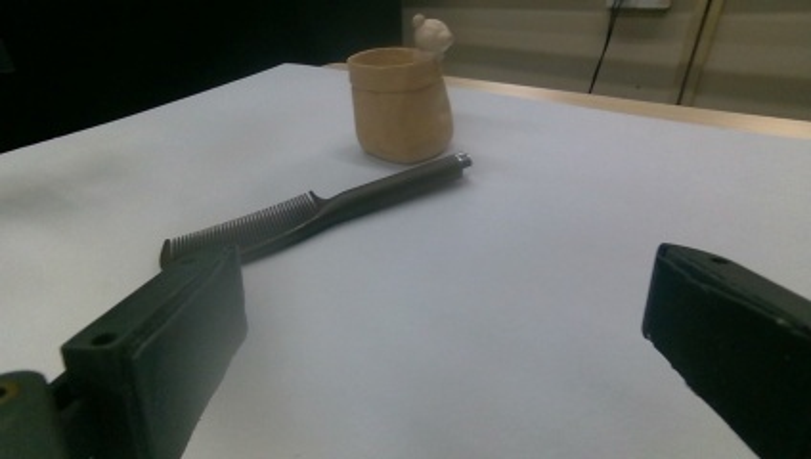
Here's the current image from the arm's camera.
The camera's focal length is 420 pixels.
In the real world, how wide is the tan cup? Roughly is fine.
around 3 inches

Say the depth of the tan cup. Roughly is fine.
around 13 inches

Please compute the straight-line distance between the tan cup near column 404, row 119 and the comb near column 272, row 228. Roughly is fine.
around 5 inches

